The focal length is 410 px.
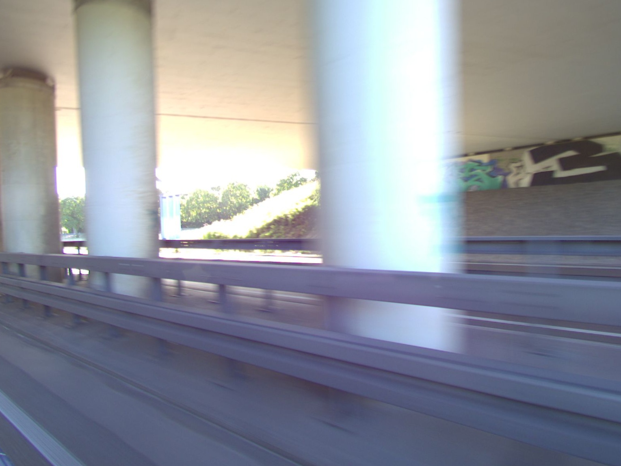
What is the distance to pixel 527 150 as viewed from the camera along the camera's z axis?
24.3 metres

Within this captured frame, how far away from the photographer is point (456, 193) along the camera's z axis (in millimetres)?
25780

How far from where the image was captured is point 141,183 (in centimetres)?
674

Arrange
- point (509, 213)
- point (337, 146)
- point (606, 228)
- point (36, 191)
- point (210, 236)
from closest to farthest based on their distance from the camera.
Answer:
point (337, 146)
point (606, 228)
point (210, 236)
point (36, 191)
point (509, 213)

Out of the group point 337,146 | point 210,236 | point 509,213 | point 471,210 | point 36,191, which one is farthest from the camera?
point 471,210

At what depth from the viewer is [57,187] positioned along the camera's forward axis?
34.8 feet

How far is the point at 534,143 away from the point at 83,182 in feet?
82.5

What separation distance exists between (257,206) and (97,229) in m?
30.6

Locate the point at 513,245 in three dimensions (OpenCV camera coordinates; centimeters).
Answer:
(978, 58, 1984)

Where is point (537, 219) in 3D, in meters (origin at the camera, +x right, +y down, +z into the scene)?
(11.39, -0.65, 20.76)

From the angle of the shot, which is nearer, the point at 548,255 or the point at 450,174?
the point at 548,255

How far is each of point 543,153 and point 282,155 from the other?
1508 cm

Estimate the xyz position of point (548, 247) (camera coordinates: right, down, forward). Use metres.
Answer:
(2.35, 0.14, 4.10)

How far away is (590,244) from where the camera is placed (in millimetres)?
4060

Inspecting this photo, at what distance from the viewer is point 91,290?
9.66 m

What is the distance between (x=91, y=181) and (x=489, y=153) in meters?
24.4

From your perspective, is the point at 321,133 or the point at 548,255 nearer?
the point at 321,133

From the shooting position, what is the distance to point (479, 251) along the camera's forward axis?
20494mm

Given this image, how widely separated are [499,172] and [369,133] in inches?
978

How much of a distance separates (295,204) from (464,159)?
1313cm

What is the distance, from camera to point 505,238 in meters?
20.5

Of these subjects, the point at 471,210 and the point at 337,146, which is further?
the point at 471,210

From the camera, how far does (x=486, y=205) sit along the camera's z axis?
77.1ft
